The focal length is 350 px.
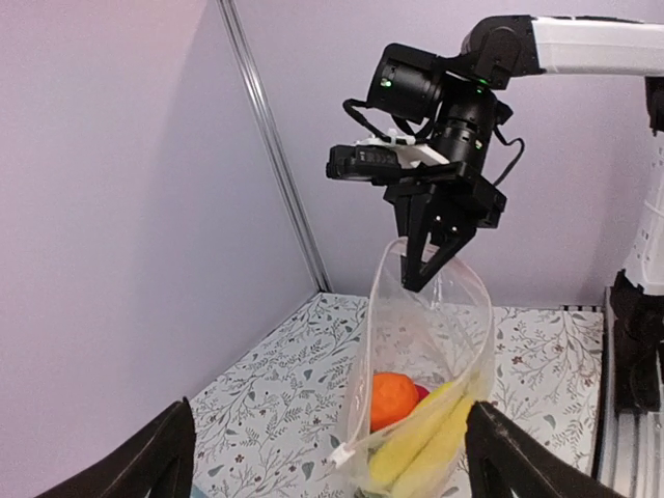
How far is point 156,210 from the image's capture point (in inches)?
25.62

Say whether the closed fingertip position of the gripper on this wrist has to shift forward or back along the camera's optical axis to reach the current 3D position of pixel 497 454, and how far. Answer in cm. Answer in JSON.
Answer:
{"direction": "back", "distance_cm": 2.2}

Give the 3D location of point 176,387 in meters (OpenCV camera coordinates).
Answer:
(-0.323, 0.303, 0.664)

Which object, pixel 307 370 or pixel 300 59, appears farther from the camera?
pixel 300 59

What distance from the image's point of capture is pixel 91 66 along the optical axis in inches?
20.60

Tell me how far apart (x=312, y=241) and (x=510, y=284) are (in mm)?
525

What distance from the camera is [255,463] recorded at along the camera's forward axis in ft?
1.547

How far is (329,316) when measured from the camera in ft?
2.721

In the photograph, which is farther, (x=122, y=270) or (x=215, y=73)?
(x=215, y=73)

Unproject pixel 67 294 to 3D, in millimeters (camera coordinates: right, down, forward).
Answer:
(-464, 87, 508)

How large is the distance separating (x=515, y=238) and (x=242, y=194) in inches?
24.17

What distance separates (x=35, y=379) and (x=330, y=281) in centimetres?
77.6

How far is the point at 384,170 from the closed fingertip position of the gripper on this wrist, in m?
0.199

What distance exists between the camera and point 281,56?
0.763 metres

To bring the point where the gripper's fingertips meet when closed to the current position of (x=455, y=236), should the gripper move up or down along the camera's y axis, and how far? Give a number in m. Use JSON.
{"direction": "up", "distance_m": 0.059}

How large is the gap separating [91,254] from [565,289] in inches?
36.47

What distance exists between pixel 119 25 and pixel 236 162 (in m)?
0.425

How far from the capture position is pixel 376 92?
0.306 meters

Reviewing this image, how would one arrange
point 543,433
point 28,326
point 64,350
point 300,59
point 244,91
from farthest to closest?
1. point 244,91
2. point 300,59
3. point 64,350
4. point 28,326
5. point 543,433

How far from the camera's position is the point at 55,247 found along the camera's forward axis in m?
0.493

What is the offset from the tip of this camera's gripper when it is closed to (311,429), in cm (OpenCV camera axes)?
(-2.8, 24.3, 42.2)

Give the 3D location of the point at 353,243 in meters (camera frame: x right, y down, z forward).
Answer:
(0.061, -0.004, 0.891)

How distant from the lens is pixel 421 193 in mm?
278

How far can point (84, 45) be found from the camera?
1.649 ft

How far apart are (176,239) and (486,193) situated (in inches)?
24.14

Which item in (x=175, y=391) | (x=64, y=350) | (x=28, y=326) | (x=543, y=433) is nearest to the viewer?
(x=543, y=433)
